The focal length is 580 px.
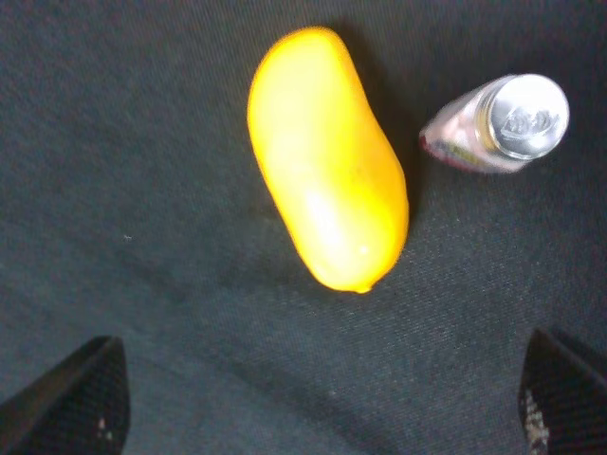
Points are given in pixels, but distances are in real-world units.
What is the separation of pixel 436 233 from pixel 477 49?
3.72 inches

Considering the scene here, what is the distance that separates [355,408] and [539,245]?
0.129 m

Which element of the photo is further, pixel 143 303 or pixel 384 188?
pixel 143 303

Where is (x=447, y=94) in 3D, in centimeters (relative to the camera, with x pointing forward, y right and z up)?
(29.3, 7.3, 6.6)

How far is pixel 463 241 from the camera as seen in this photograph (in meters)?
0.301

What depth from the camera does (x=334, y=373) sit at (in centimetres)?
30.6

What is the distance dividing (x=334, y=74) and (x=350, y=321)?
0.425 ft

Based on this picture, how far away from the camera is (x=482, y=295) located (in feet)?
0.998

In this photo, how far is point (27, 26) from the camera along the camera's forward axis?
0.925 ft

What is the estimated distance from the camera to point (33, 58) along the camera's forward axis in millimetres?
284

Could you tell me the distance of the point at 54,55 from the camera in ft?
0.932

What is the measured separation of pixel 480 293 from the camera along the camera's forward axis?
304 mm

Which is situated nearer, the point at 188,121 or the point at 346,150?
the point at 346,150

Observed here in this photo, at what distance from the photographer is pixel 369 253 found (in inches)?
9.88

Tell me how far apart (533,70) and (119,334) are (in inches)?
9.82

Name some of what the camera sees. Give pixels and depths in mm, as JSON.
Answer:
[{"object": "cloth", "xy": [122, 143], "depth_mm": 290}, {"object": "mango", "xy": [327, 156], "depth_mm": 241}, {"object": "bottle", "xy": [497, 123], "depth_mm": 220}]

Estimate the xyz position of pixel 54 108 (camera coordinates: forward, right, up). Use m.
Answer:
(0.287, -0.122, 0.057)
